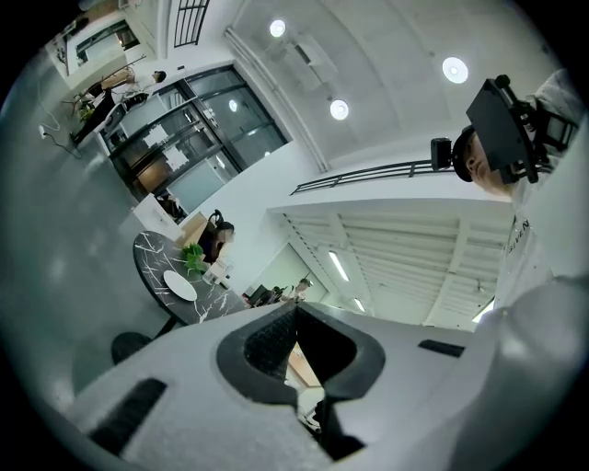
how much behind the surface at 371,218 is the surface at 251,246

5 feet.

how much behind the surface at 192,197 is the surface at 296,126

3 feet.

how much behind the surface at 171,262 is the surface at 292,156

12 feet.

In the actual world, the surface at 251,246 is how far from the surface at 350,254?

8 feet.

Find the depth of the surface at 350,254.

10 feet.

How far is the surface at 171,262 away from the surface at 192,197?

11 feet.

